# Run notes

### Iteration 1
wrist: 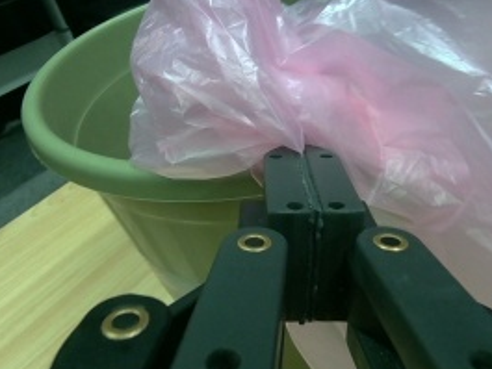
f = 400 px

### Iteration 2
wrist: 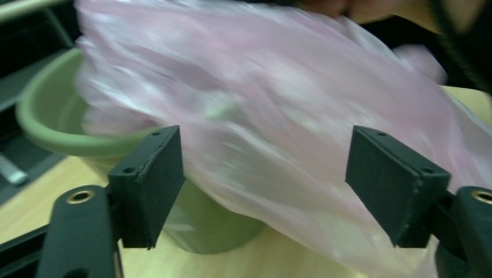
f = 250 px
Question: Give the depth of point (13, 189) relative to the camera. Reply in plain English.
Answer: The depth at point (13, 189) is 52.5 inches.

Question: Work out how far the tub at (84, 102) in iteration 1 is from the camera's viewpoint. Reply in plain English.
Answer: The distance from the camera to the tub at (84, 102) in iteration 1 is 9.2 inches.

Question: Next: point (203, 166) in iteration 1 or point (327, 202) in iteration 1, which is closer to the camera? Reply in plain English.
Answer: Of point (203, 166) in iteration 1 and point (327, 202) in iteration 1, nearest the camera position is point (327, 202) in iteration 1.

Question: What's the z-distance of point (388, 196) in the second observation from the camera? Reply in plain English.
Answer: The distance between the lens and point (388, 196) in the second observation is 3.2 inches.

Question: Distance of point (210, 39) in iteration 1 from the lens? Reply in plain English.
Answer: The camera is separated from point (210, 39) in iteration 1 by 4.6 inches.

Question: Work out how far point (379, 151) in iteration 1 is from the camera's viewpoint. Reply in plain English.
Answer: The photo places point (379, 151) in iteration 1 at a depth of 4.4 inches.

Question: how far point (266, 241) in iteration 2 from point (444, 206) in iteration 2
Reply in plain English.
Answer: Point (266, 241) in iteration 2 and point (444, 206) in iteration 2 are 9.2 inches apart.

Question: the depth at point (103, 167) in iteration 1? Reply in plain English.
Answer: The distance between the lens and point (103, 167) in iteration 1 is 5.3 inches.

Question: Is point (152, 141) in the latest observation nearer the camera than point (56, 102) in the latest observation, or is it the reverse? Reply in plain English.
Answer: Between point (152, 141) in the latest observation and point (56, 102) in the latest observation, the lens is nearest to point (152, 141) in the latest observation.

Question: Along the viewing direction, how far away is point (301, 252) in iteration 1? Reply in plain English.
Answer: The distance from the camera to point (301, 252) in iteration 1 is 3.3 inches.

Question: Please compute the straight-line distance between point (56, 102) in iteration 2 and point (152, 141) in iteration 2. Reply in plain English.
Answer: The distance from point (56, 102) in iteration 2 to point (152, 141) in iteration 2 is 7.0 inches.

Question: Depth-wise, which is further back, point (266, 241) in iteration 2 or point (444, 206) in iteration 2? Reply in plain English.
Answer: Between point (266, 241) in iteration 2 and point (444, 206) in iteration 2, the object deeper in the scene is point (266, 241) in iteration 2.

